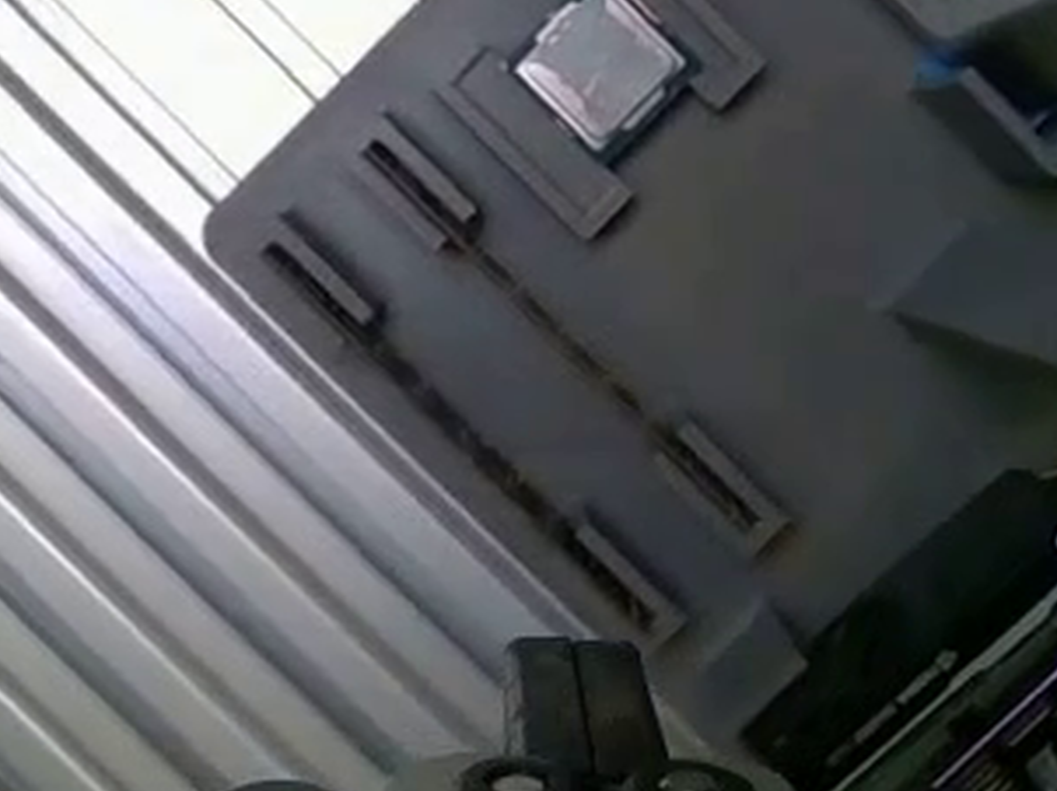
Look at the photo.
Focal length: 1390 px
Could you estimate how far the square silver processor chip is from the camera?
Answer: approx. 34.8 cm
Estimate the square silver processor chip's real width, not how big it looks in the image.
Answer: approx. 3.4 cm
